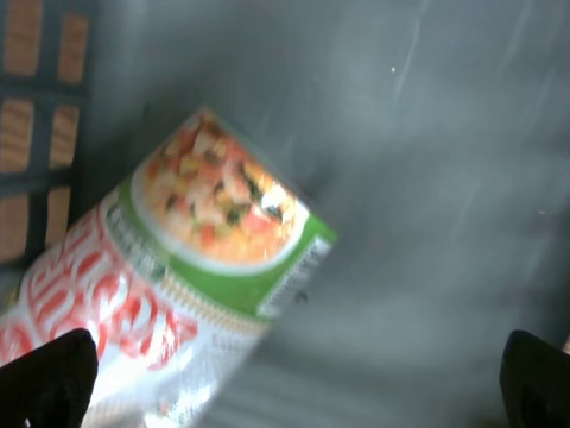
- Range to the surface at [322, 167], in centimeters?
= 18.2
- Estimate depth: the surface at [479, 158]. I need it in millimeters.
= 170
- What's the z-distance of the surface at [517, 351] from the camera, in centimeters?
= 8.6
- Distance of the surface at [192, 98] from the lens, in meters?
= 0.183
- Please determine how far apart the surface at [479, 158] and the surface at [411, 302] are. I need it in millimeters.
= 76
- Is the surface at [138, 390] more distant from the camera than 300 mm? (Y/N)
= N.
